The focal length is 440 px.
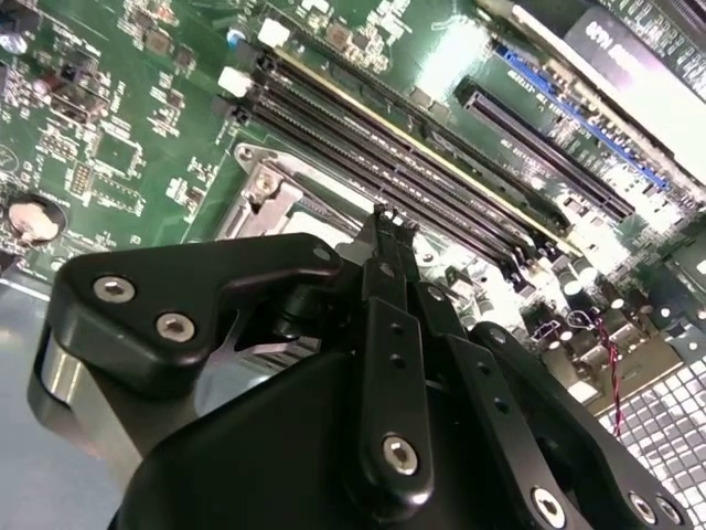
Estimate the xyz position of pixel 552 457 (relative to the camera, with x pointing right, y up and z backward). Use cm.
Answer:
(4.3, -4.2, -9.4)

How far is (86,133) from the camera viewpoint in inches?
6.81

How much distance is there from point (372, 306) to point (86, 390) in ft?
0.185

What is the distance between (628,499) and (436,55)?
141mm

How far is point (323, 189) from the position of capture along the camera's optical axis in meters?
0.184

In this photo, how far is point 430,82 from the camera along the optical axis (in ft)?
0.526

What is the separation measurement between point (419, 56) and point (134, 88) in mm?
107

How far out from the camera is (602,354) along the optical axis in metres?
0.223

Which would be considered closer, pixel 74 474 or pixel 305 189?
pixel 305 189

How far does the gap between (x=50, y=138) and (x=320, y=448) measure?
0.176m

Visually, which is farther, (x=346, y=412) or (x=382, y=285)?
(x=382, y=285)

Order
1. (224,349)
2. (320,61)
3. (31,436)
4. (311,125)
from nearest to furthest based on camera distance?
(224,349)
(320,61)
(311,125)
(31,436)

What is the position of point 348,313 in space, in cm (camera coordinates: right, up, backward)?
(-0.1, -1.3, -11.3)

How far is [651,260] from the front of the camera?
8.17 inches

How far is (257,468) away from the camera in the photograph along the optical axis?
6.1cm

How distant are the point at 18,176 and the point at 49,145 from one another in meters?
0.024

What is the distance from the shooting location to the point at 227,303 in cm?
9.0

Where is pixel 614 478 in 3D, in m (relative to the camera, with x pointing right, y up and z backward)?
(0.049, -0.041, -0.081)

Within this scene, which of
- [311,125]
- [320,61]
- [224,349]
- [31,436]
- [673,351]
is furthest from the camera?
[31,436]

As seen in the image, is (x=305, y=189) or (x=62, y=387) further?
(x=305, y=189)

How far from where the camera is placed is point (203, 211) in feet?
0.635

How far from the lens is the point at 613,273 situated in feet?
0.696

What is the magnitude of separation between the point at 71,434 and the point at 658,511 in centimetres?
10.7
